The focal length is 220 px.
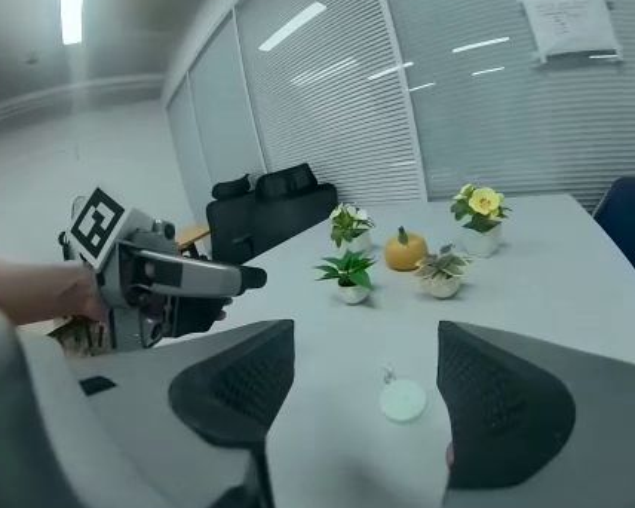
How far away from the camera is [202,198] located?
8.784 feet

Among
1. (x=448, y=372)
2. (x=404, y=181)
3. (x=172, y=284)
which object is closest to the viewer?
(x=448, y=372)

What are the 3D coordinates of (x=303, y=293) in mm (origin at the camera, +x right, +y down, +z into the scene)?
(-32, 88, 513)

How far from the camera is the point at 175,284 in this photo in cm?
17.5

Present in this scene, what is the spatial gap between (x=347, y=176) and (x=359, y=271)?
2.763ft

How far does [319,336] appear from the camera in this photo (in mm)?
373

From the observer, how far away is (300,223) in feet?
3.764

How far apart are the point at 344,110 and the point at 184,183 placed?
2931 mm

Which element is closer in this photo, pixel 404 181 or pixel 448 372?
pixel 448 372

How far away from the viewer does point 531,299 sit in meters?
0.256

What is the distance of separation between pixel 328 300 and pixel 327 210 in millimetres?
753

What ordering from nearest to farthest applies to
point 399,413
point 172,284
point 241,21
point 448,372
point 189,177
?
point 448,372
point 172,284
point 399,413
point 241,21
point 189,177

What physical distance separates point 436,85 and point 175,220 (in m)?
3.513

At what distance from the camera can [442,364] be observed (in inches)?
3.46

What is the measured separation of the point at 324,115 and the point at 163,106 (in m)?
3.187

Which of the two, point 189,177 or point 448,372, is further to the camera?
point 189,177

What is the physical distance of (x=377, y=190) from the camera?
1.026 m

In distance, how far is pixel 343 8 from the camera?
674 millimetres

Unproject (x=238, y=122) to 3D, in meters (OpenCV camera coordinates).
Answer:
(-0.660, -0.996, 1.564)

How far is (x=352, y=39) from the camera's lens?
0.735 metres

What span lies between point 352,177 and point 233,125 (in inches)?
47.51

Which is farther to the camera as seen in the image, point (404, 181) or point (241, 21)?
point (241, 21)

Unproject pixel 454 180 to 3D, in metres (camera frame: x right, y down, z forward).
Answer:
(0.558, -0.290, 0.771)
